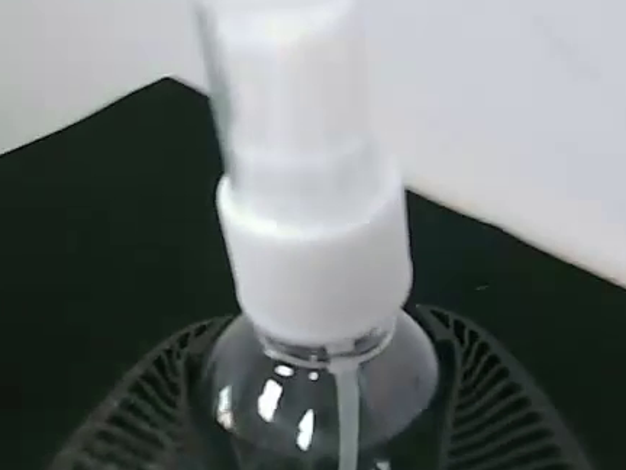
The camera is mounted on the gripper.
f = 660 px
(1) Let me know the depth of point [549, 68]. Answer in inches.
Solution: 12.9 in
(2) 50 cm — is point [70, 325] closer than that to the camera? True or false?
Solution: true
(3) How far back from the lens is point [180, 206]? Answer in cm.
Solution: 39.8 cm
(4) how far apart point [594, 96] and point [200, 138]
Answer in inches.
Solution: 9.9 in
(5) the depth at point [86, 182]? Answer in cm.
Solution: 42.0 cm
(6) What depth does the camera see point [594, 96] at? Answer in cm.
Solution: 32.0 cm
